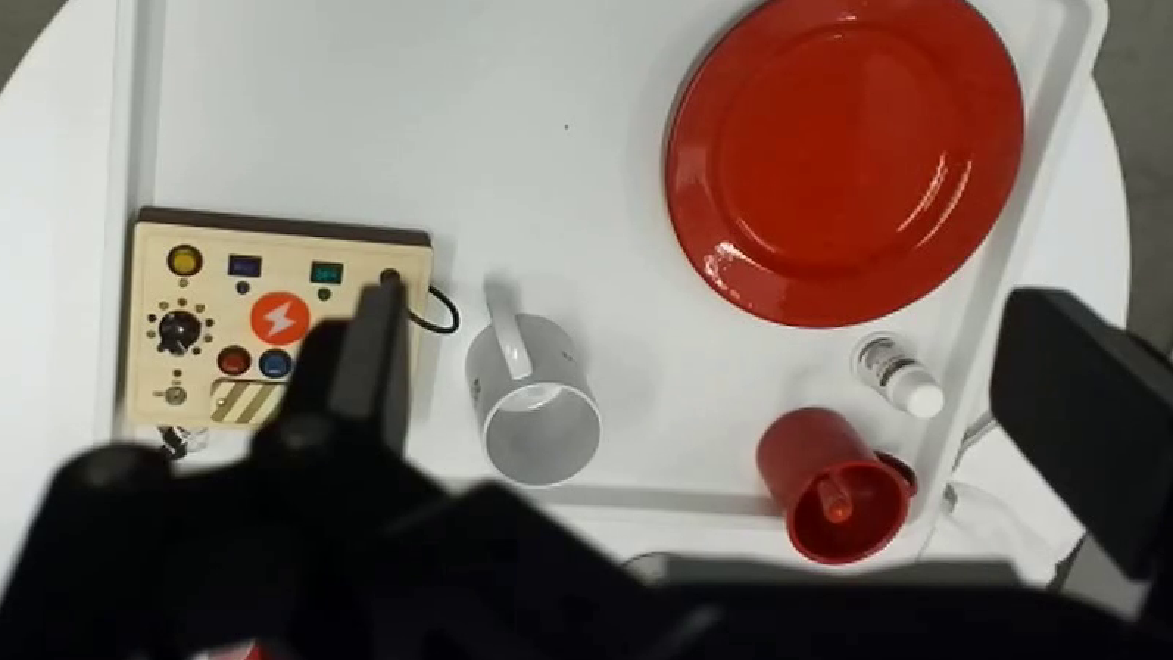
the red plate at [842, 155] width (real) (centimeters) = 25.7
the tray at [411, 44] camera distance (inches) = 28.2
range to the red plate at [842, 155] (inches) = 30.2
